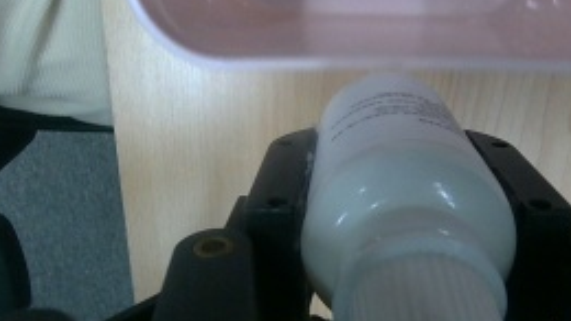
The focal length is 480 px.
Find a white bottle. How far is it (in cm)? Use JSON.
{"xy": [409, 223], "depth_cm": 6.6}
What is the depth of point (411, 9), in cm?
24.1
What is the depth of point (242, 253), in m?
0.07
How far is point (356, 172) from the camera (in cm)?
7.2
